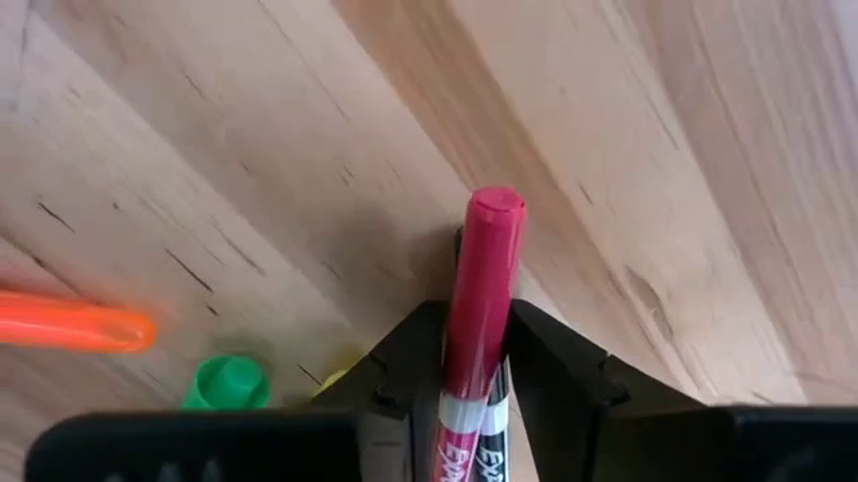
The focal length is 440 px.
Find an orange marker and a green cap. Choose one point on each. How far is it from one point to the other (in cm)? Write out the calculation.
Orange marker: at (67, 322), depth ≈ 10.0 cm
Green cap: at (225, 382), depth ≈ 10.8 cm
Gap across the image ≈ 3.7 cm
Depth gap = 10.8 − 10.0 = 0.8 cm
Distance = √(gap across the image² + depth gap²) = √(3.7² + 0.8²) = 3.8 cm
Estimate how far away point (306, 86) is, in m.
0.087
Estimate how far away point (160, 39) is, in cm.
8.2
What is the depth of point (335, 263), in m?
0.103
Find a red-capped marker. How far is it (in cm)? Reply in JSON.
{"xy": [489, 255], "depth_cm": 8.2}
